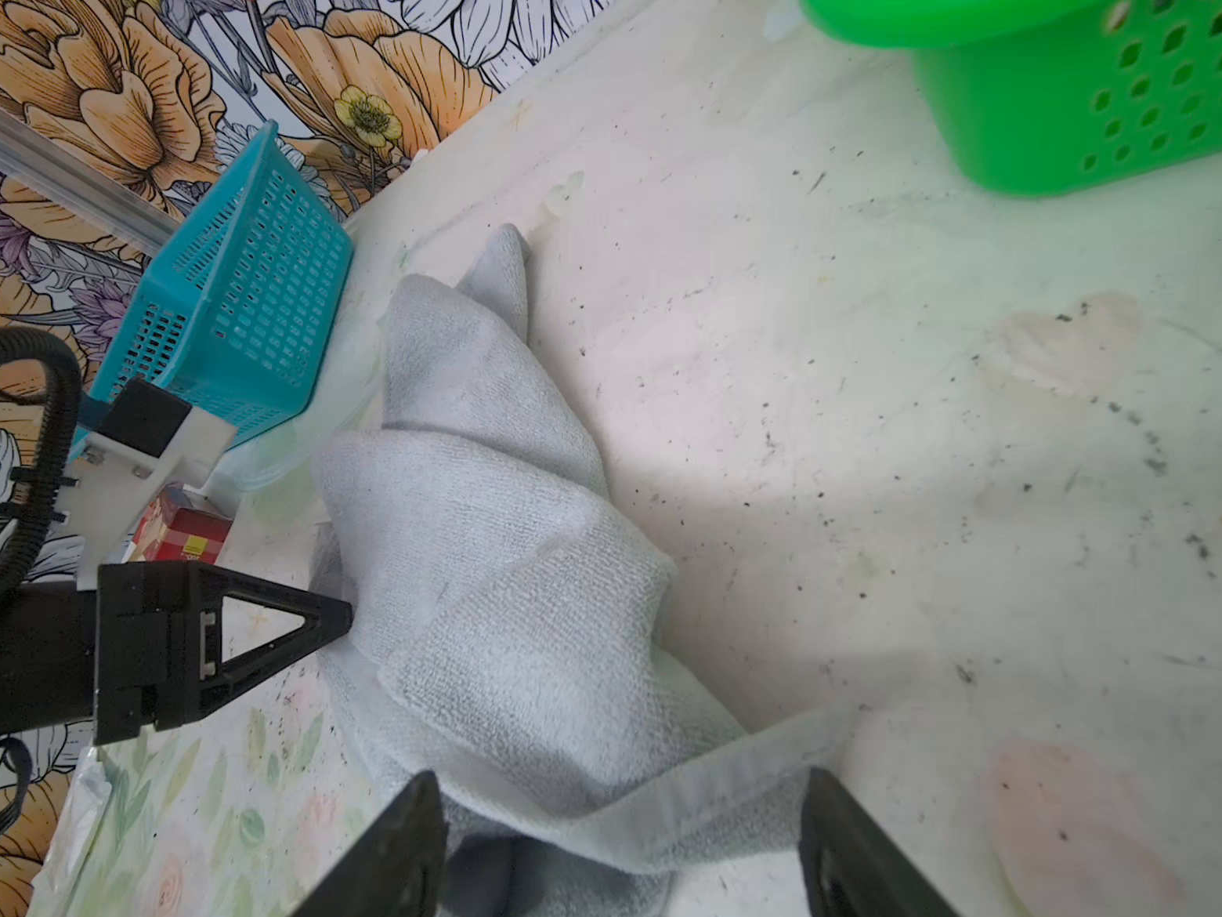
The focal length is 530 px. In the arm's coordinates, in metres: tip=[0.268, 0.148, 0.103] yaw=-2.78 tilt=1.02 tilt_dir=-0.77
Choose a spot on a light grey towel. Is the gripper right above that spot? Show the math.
Light grey towel: at (502, 674)
Where the gripper would land: (742, 782)
Gap right in the picture: about -0.072 m
Gap up in the picture: about 0.028 m
Picture right, in the arm's axes = (cos(yaw), sin(yaw)) = (cos(-2.78), sin(-2.78)) = (-0.935, -0.354)
Picture up, in the arm's axes = (-sin(yaw), cos(yaw)) = (0.354, -0.935)
Move = gap right * picture right + gap up * picture up = -0.072 * (-0.935, -0.354) + 0.028 * (0.354, -0.935) = (0.077, -0.001) m
Target = tip + move = (0.268, 0.148) + (0.077, -0.001) = (0.345, 0.147) m
Distance to move = sqrt(0.077^2 + (-0.001)^2) = 0.077 m
Lined up (within 0.02 m)? 0.077 >= 0.02, so no
